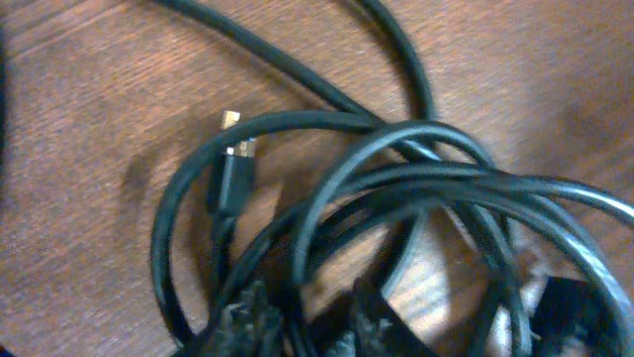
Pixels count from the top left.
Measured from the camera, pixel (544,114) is 12.4 cm away.
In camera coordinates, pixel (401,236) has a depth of 11.2 cm.
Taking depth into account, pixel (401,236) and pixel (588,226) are 7.6 cm apart.
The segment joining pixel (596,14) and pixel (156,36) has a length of 17.1 cm.
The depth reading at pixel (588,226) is 12.3 cm.
